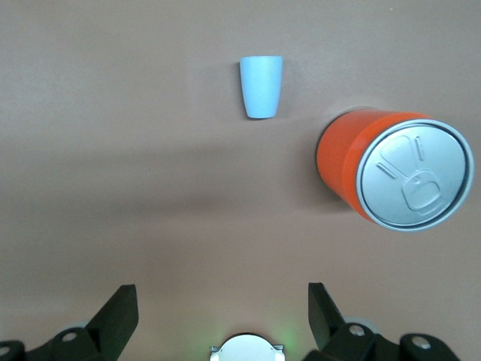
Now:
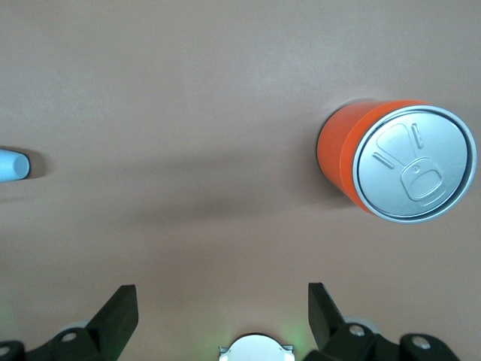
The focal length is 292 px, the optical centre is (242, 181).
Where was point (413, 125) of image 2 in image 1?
[417, 138]
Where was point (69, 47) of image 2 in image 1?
[69, 38]
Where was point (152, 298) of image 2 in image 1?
[145, 297]
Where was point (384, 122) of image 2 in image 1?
[388, 134]
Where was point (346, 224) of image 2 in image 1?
[341, 228]
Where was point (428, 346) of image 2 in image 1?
on the gripper
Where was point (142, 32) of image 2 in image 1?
[146, 28]
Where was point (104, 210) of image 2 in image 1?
[99, 207]
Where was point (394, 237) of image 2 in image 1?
[386, 242]
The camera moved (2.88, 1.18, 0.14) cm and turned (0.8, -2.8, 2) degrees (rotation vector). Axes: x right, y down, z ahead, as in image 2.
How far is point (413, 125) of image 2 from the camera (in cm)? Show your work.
Match in image 1: (417, 138)
Lens distortion: small
With the camera's turn undone = (417, 138) rotated by (-0.8, 2.8, -2) degrees = (435, 134)
Shift in x = 435 - 413 = 22 px
Pixels from centre = 435 - 242 = 193 px
Depth = (focal length * move right - pixels from centre * move ahead) / shift = (292 * 2.88 - 193 * 0.14) / 22 = (840.96 - 27.02) / 22 = 813.94 / 22 = 37.0 cm
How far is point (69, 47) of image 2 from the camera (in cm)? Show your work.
Match in image 1: (69, 38)
Lens distortion: small
With the camera's turn undone = (69, 38) rotated by (-0.8, 2.8, -2) degrees = (84, 52)
Shift in x = 84 - 69 = 15 px
Pixels from centre = 84 - 242 = -158 px
Depth = (focal length * move right - pixels from centre * move ahead) / shift = (292 * 2.88 - (-158) * 0.14) / 15 = (840.96 - (-22.12)) / 15 = 863.08 / 15 = 57.5 cm
